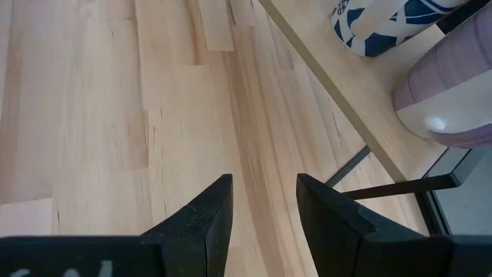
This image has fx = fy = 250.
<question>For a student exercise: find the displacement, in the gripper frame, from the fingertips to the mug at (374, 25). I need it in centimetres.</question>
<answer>Move 9.4cm to the right, 7.2cm up and 12.2cm forward.</answer>
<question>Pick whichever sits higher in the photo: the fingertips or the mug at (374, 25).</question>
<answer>The mug at (374, 25) is higher in the photo.</answer>
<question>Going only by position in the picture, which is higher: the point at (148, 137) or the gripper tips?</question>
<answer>In the picture, the point at (148, 137) appears higher than the gripper tips.</answer>
